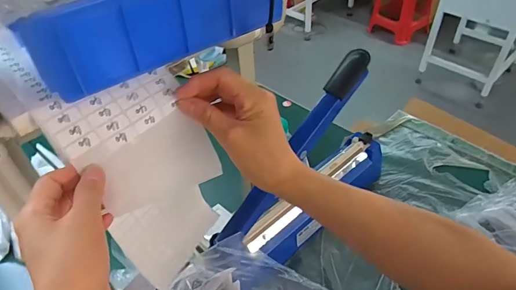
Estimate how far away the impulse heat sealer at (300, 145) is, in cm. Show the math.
Edges: (357, 49), (214, 244)
Actual size ~ 39.7 cm
Size in pixels = sqrt((357 - 214)**2 + (244 - 49)**2) = 242 px
Focal length ~ 370 px
Distance from the camera = focal length * actual size / size in pixels = 370 * 39.7 / 242 = 60.7 cm
